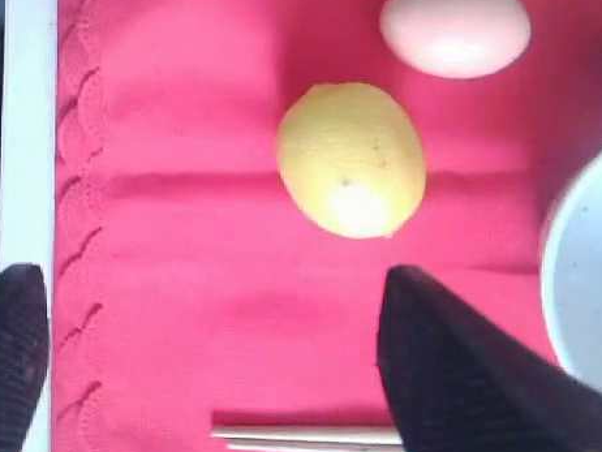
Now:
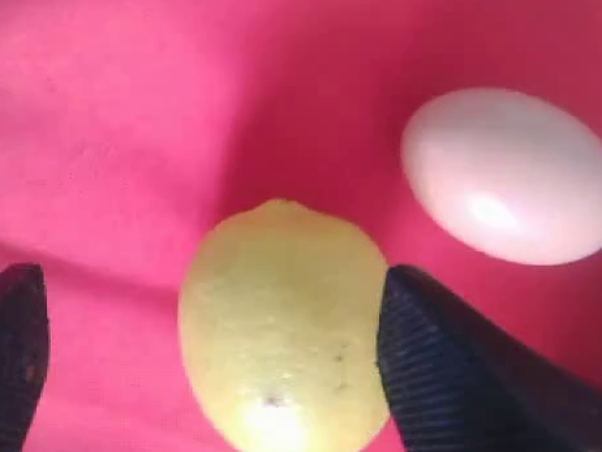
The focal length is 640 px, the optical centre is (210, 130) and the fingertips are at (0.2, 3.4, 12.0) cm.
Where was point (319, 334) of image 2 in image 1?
[361, 137]
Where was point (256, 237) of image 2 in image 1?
[310, 106]
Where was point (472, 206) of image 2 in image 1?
[430, 48]
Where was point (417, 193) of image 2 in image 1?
[398, 54]
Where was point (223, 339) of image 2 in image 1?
[308, 161]
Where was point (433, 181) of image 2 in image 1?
[403, 42]
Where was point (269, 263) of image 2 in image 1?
[320, 112]
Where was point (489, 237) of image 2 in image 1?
[449, 67]
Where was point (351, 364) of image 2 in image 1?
[384, 149]
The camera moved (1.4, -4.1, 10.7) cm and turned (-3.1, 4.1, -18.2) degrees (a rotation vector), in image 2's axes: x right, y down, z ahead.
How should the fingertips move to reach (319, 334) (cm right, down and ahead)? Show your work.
Match in image 1: (361, 137)
Lens distortion: small
Without the rotation = (361, 137) rotated by (3.1, -4.1, 18.2) degrees = (310, 142)
Disparity in y = 142 - 334 = -192 px
Pixels from centre = 142 - 130 = 12 px
Depth = (focal length * move down - pixels from centre * move ahead) / disparity = (640 * (-4.1) - 12 * 10.7) / (-192) = (-2624 - 128.4) / (-192) = -2752.4 / (-192) = 14.3 cm
Right of the camera = (x - centre x) * depth / focal length = (319 - 210) * 14.3 / 640 = 2.4 cm
Down from the camera = (y - centre y) * depth / focal length = (334 - 130) * 14.3 / 640 = 4.6 cm
Offset = (right, down, depth) - fingertips = (2.4, 4.6, 14.3) - (0.2, 3.4, 12.0) = (2.2, 1.2, 2.3) cm
Would the fingertips close on that exact spot? no
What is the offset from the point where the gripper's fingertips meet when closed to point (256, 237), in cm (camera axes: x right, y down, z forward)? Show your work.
Match in image 1: (310, 106)
Lens distortion: small
Without the rotation = (310, 106) rotated by (3.1, -4.1, 18.2) degrees = (272, 97)
Disparity in y = 97 - 237 = -140 px
Pixels from centre = 97 - 130 = -33 px
Depth = (focal length * move down - pixels from centre * move ahead) / disparity = (640 * (-4.1) - (-33) * 10.7) / (-140) = (-2624 - (-353.1)) / (-140) = -2270.9 / (-140) = 16.2 cm
Right of the camera = (x - centre x) * depth / focal length = (256 - 210) * 16.2 / 640 = 1.2 cm
Down from the camera = (y - centre y) * depth / focal length = (237 - 130) * 16.2 / 640 = 2.7 cm
Offset = (right, down, depth) - fingertips = (1.2, 2.7, 16.2) - (0.2, 3.4, 12.0) = (1.0, -0.7, 4.2) cm
Would the fingertips close on that exact spot? no
